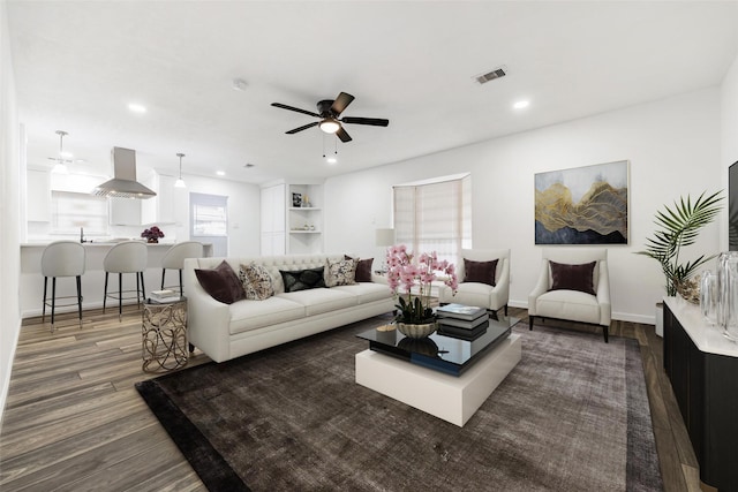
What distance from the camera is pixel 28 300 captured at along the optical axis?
400 centimetres

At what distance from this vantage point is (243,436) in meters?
1.61

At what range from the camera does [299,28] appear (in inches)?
90.6

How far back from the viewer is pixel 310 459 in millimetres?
1443

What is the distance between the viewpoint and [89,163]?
6.03 metres

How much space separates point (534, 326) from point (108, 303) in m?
6.10

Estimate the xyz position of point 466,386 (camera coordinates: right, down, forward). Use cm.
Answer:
(54, 78, 168)

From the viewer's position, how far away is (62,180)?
660 cm

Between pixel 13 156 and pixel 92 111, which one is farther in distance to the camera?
pixel 92 111

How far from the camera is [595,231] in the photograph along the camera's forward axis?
12.8 ft

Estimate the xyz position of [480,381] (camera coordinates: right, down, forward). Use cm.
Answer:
(67, 82, 183)

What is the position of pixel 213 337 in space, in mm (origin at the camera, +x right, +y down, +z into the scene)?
(-1231, 723, 2398)

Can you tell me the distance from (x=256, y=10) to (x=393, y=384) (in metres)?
2.72

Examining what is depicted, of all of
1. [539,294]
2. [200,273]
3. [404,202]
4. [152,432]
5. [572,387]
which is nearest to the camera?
[152,432]

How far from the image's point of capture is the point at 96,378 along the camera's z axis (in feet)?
7.57

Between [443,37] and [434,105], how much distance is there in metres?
1.24

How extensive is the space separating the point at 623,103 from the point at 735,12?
1.48m

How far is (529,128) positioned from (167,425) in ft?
16.9

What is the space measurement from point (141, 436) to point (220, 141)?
4396 mm

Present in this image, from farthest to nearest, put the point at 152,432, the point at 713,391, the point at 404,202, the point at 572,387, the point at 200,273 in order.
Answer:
1. the point at 404,202
2. the point at 200,273
3. the point at 572,387
4. the point at 152,432
5. the point at 713,391

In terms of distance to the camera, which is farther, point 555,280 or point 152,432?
point 555,280

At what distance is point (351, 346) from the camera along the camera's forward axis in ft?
9.62

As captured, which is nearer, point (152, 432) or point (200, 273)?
point (152, 432)
